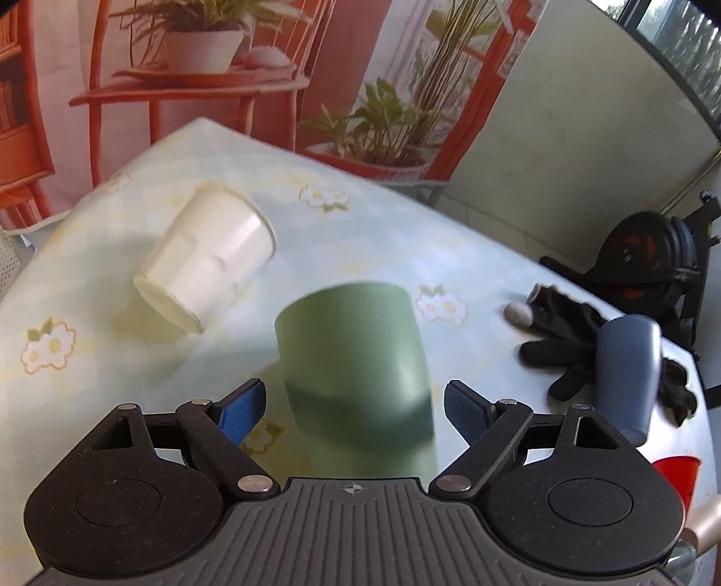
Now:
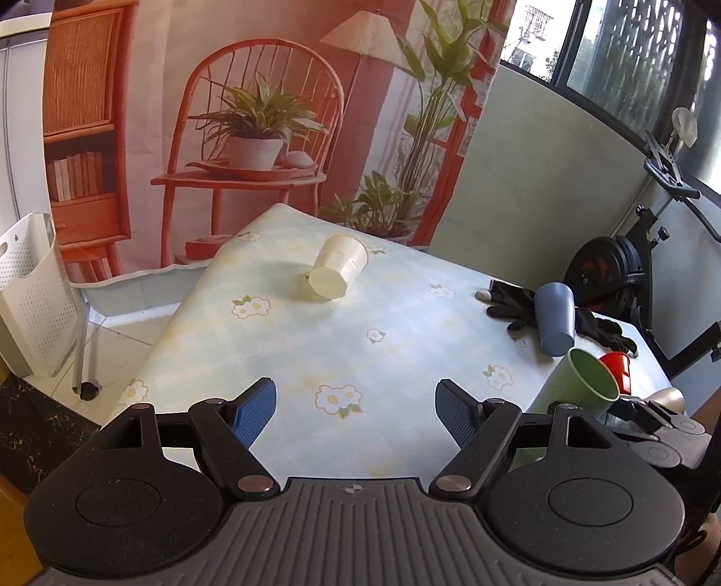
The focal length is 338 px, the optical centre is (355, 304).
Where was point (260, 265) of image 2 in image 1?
[96, 245]
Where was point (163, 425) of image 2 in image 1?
on the gripper
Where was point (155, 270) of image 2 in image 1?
hidden
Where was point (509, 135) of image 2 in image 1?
[563, 67]
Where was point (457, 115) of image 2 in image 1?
[502, 23]
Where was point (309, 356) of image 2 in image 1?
hidden
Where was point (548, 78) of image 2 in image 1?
[615, 15]
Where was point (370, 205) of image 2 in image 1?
[372, 123]
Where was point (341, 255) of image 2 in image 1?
[191, 245]
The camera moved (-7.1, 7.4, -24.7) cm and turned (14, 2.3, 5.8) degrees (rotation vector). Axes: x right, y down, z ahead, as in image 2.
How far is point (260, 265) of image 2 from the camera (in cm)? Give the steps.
Same point in image 1: (96, 245)
Lens distortion: too large to triangulate
Estimated depth: about 42.9 cm
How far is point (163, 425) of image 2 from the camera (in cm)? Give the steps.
Same point in image 1: it moves with the camera, so can't triangulate
Estimated depth: about 8.4 cm
